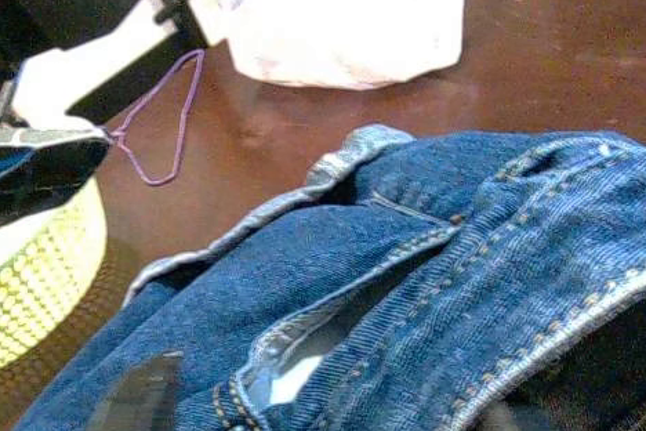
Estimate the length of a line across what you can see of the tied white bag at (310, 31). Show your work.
Actual size: about 22.2 cm
Edges: (227, 31), (461, 31)
Size in the image = 461 - 227 = 234 px
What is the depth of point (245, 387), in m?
0.14
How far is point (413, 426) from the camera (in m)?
0.09
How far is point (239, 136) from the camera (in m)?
0.56
